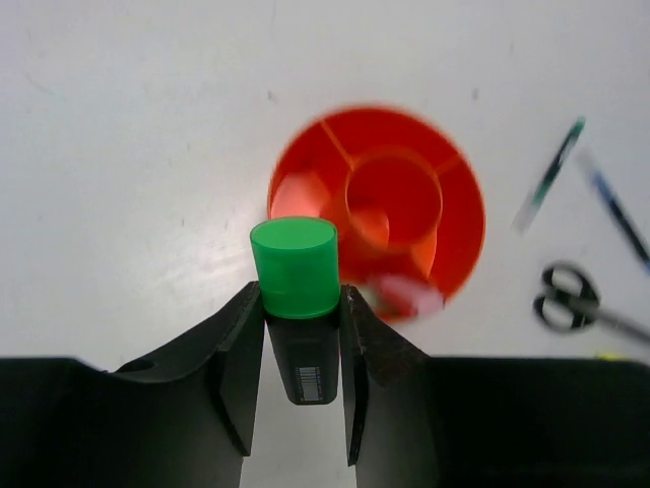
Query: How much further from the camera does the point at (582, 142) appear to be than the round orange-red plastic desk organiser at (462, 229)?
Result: Estimated 12.3 centimetres.
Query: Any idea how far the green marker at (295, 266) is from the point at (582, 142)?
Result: Somewhere around 42.3 centimetres.
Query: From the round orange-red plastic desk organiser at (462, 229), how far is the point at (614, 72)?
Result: I'd say 32.0 centimetres.
